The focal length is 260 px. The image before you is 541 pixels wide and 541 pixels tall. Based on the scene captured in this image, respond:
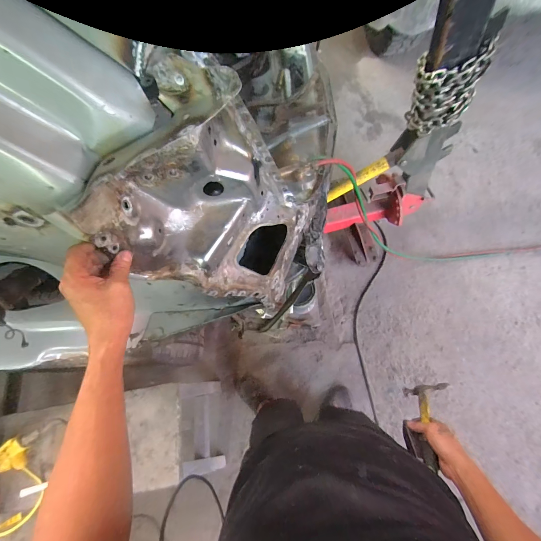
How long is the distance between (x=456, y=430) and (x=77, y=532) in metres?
1.459

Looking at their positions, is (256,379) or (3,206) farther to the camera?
(256,379)

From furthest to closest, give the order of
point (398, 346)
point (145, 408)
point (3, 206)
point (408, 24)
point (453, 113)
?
point (408, 24) > point (398, 346) > point (453, 113) > point (145, 408) > point (3, 206)

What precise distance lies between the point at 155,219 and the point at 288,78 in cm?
79.7

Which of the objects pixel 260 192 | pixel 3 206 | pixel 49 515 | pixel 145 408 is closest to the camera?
pixel 49 515

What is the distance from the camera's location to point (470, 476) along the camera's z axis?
443 millimetres

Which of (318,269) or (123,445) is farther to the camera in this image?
(318,269)

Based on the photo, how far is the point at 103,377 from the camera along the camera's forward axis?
1.016 ft

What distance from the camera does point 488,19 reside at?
700mm

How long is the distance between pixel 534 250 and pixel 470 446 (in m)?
1.001

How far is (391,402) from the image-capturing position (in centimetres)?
119.2

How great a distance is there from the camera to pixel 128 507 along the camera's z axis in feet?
0.957

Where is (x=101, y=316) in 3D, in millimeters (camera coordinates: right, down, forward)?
(-206, 56, 320)

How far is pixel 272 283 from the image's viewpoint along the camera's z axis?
25.15 inches

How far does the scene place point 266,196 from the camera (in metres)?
0.535

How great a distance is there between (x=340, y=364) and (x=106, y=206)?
3.997 feet

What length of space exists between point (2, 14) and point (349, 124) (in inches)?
76.28

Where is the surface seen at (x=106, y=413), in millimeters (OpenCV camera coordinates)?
(-187, 164, 302)

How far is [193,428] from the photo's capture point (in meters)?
1.035

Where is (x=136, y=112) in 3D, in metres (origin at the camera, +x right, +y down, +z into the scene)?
(-0.158, -0.186, 0.311)

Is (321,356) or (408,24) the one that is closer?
(321,356)

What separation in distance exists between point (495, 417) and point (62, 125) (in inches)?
66.33

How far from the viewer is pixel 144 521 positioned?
3.574 ft
